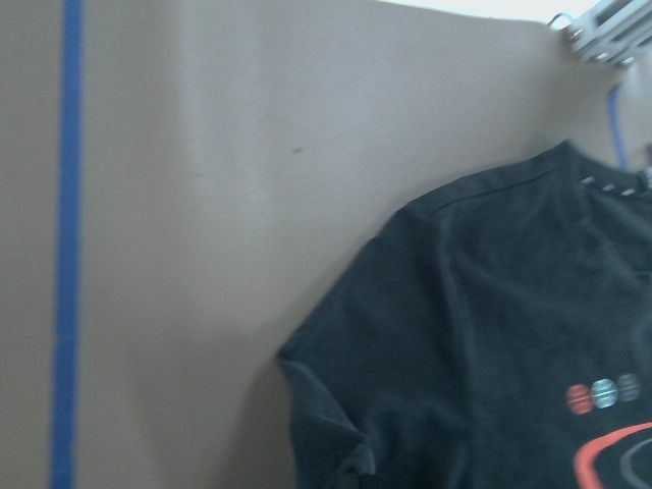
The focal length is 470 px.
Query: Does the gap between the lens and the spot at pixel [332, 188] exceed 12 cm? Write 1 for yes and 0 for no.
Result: 1
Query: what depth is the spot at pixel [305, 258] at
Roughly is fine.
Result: Approx. 27 cm.
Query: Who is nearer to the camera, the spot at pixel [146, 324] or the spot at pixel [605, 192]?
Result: The spot at pixel [146, 324].
